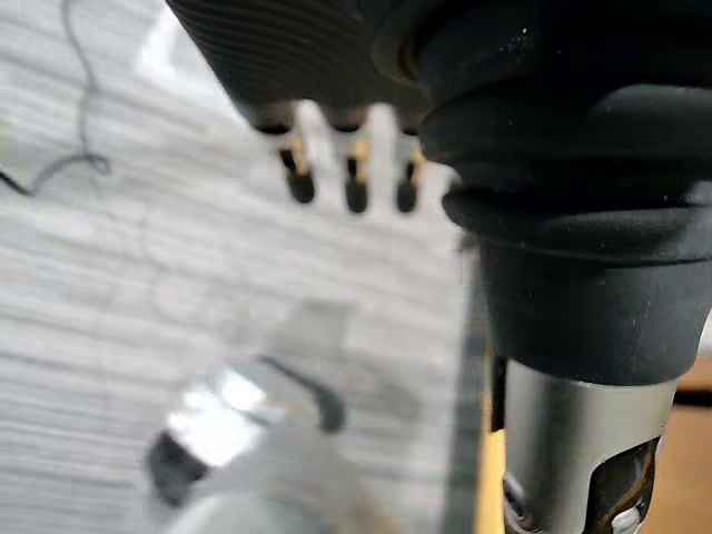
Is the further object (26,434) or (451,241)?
(451,241)

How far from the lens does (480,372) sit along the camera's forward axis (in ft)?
2.22

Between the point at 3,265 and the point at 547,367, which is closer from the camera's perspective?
the point at 547,367

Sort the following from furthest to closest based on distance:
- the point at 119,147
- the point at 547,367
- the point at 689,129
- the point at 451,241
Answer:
the point at 451,241, the point at 119,147, the point at 547,367, the point at 689,129

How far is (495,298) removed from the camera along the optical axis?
0.08 metres

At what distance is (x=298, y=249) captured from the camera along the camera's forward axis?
1.980 feet

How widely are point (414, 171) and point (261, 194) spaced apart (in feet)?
1.65

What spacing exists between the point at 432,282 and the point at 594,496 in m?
0.62

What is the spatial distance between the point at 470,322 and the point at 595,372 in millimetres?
656

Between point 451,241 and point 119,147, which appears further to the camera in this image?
point 451,241

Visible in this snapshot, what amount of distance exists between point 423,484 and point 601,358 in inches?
24.61

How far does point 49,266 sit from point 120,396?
20.6 cm

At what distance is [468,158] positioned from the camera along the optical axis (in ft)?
0.23

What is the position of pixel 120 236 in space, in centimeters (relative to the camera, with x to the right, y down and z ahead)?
(-37.0, -6.2, 50.6)

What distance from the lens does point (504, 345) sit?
7.8 centimetres

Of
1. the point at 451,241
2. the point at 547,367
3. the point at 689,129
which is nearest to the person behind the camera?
the point at 689,129

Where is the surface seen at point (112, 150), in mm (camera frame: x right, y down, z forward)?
(-400, -199, 528)

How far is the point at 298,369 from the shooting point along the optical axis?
1.823 feet

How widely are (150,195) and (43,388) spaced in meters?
0.30

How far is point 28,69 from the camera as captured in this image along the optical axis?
509 millimetres

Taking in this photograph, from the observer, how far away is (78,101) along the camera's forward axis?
0.53 metres

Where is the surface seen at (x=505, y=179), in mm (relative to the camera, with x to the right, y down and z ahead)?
(26, -19, 64)

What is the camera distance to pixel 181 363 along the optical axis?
49.8cm
